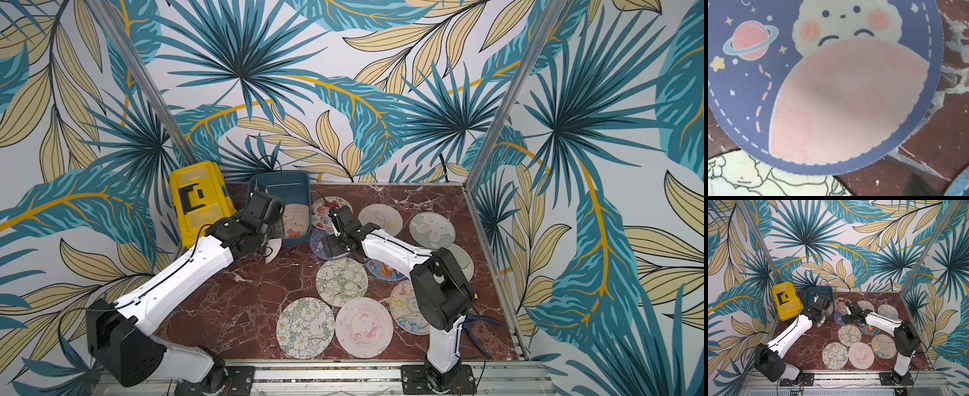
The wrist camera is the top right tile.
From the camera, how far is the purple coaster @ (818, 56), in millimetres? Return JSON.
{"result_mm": 181}
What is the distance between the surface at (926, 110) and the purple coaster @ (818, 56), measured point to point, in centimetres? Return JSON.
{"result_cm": 8.1}
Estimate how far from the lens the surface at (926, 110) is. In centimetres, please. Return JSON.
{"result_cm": 19.1}
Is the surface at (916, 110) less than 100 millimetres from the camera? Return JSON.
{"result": false}
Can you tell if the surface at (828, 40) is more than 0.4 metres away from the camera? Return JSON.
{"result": false}
